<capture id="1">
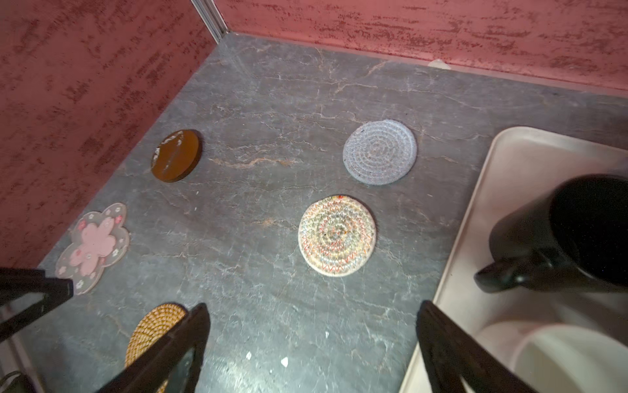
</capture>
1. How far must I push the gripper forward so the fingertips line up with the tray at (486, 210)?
6.5 inches
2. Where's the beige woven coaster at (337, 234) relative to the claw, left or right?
right
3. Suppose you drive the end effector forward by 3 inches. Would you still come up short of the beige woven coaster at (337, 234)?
yes
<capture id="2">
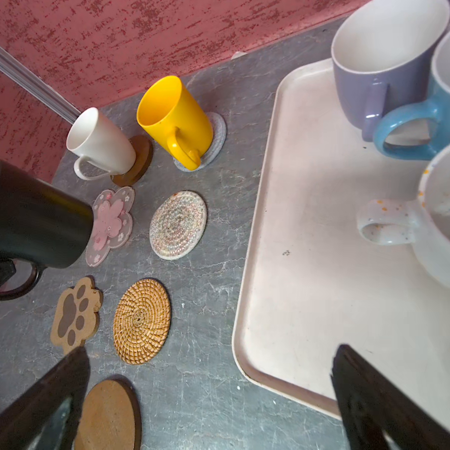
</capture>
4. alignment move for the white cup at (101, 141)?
left: 6.8 inches and up: 0.1 inches
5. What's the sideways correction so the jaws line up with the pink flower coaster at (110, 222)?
left: 7.0 inches
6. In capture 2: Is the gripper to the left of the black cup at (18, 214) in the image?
no
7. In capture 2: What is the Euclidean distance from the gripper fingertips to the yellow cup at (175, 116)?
11.9 inches
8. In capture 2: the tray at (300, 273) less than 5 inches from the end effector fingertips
no
